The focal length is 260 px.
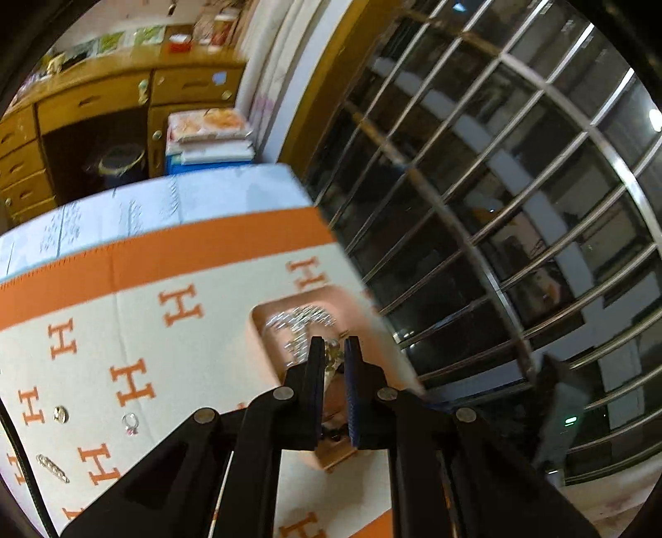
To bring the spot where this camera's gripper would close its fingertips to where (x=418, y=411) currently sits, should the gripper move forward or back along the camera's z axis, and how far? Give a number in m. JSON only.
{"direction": "back", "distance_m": 0.060}

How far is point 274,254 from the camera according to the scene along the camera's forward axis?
13.66 inches

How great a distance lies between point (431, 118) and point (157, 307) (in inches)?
25.69

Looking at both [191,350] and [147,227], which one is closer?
[191,350]

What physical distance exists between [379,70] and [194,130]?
0.564 m

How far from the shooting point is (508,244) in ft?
1.390

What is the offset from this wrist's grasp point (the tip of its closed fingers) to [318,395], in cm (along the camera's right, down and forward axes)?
(-0.4, 0.6, -4.6)

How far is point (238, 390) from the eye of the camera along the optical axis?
0.241 m

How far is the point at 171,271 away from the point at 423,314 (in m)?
0.591

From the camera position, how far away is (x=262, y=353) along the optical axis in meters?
0.229

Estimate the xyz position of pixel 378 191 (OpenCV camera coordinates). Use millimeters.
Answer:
(139, -248, 677)

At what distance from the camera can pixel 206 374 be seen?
0.235m

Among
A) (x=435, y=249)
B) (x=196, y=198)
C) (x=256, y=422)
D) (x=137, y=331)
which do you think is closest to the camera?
(x=256, y=422)

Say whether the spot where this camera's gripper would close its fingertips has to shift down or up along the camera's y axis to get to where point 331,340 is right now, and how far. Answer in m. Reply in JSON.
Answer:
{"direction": "down", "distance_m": 0.039}

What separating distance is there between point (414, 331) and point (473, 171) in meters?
0.451

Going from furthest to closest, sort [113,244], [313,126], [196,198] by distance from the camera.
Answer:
[313,126] > [196,198] > [113,244]

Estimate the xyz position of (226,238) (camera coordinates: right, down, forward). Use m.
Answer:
(-0.142, -0.058, 0.328)

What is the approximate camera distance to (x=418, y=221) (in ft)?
1.941

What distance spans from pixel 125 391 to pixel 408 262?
651 mm

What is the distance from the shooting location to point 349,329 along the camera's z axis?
32.1 centimetres

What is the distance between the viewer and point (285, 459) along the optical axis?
0.723 ft

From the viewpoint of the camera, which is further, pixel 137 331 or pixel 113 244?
pixel 113 244

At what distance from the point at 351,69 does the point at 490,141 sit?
18.89 inches

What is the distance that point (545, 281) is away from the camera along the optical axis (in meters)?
0.369

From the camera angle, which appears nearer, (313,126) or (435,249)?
(435,249)

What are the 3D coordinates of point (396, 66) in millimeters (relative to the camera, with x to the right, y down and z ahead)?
(183, -576, 490)

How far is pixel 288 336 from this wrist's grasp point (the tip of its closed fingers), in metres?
0.170
